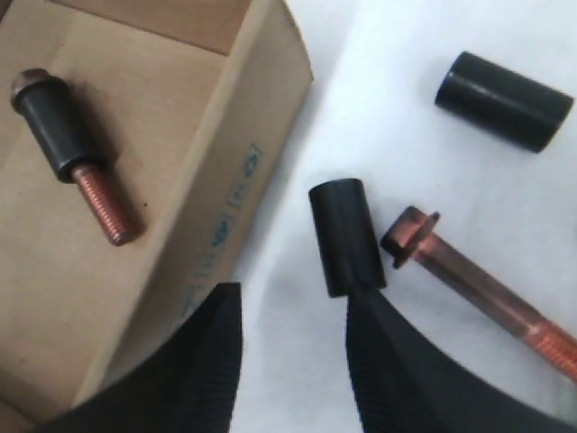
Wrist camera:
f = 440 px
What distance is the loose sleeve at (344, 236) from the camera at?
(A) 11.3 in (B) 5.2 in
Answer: B
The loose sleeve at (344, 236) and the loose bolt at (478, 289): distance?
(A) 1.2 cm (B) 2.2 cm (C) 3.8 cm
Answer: C
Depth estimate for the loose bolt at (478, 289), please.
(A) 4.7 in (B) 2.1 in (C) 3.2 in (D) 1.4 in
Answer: A
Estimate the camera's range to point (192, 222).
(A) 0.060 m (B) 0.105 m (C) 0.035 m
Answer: B
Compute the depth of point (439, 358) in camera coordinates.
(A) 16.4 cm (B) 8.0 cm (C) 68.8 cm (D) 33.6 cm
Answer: B
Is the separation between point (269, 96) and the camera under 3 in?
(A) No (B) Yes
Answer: A
